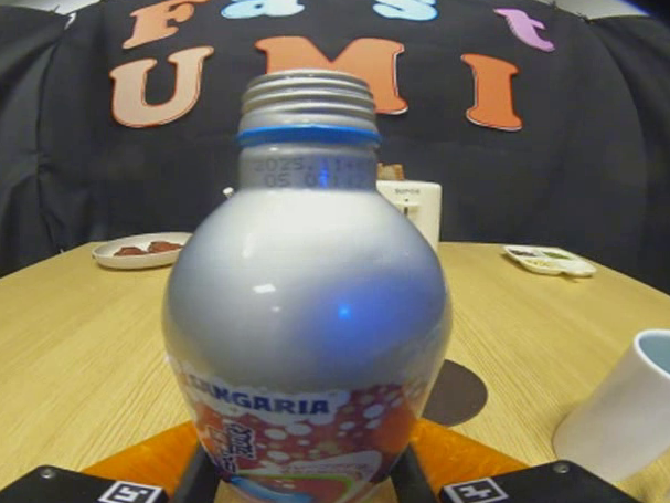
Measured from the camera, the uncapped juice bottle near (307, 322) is 6.5 centimetres away.
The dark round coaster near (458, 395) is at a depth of 20.0 centimetres.
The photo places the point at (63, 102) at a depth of 66.1 centimetres.
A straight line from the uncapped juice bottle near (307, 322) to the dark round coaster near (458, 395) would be 18.1 centimetres long.
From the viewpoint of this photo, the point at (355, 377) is 6.6 centimetres away.
